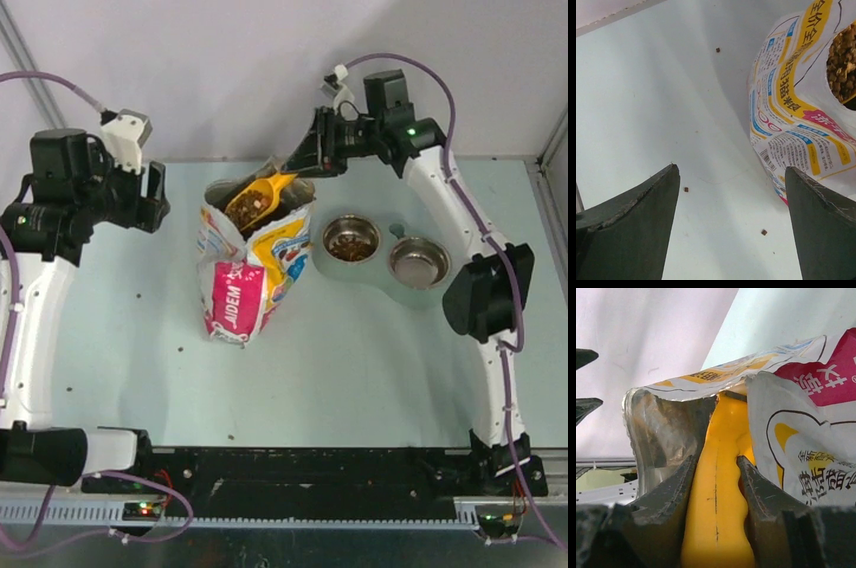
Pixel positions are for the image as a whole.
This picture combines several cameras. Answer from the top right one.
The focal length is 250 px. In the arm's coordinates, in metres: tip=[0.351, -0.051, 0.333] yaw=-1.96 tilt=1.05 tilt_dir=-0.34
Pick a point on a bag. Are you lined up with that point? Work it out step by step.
Bag: pixel (811, 128)
Going straight down, the gripper lands at: (746, 179)
Error right in the picture ~ 0.073 m
Error up in the picture ~ 0.047 m
Picture right, in the arm's axes = (cos(yaw), sin(yaw)) = (cos(-1.96), sin(-1.96)) = (-0.379, -0.925)
Picture up, in the arm's axes = (-sin(yaw), cos(yaw)) = (0.925, -0.379)
Move = error right * picture right + error up * picture up = 0.073 * (-0.379, -0.925) + 0.047 * (0.925, -0.379) = (0.016, -0.085) m
New position = tip + move = (0.351, -0.051) + (0.016, -0.085) = (0.367, -0.136) m
Length of the move = sqrt(0.016**2 + (-0.085)**2) = 0.086 m
Lined up (within 0.02 m)? 0.086 >= 0.02, so no
